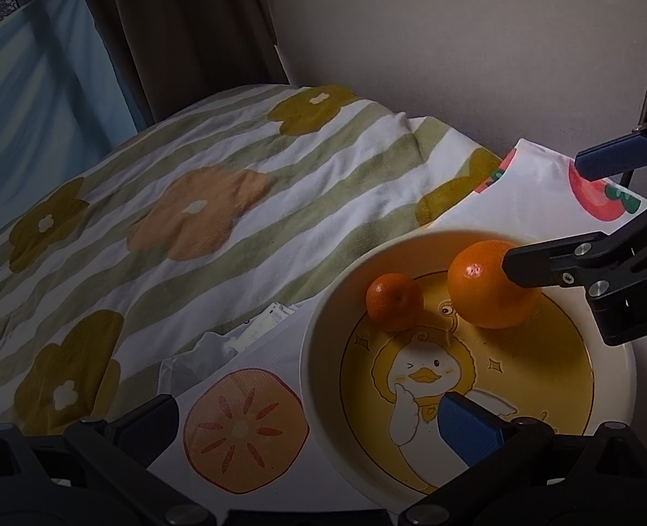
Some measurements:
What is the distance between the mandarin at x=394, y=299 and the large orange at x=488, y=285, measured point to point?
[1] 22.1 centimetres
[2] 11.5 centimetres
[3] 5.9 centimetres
[3] 5.9 centimetres

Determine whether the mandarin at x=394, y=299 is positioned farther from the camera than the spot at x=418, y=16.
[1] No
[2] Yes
[1] No

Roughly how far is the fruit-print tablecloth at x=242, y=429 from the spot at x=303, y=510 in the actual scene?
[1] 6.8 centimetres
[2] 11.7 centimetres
[1] 6.8 centimetres

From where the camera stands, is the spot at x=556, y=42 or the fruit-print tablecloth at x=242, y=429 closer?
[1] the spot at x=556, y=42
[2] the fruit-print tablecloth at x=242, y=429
[2] the fruit-print tablecloth at x=242, y=429

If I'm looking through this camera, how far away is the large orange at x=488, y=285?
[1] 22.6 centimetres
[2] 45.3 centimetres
[1] 22.6 centimetres

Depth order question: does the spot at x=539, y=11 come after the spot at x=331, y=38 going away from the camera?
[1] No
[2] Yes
[1] No

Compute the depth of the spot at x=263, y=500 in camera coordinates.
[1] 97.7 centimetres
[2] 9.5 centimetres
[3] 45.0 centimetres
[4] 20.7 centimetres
[4] 20.7 centimetres

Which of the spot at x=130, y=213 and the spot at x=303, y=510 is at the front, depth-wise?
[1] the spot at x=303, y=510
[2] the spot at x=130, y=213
[1] the spot at x=303, y=510

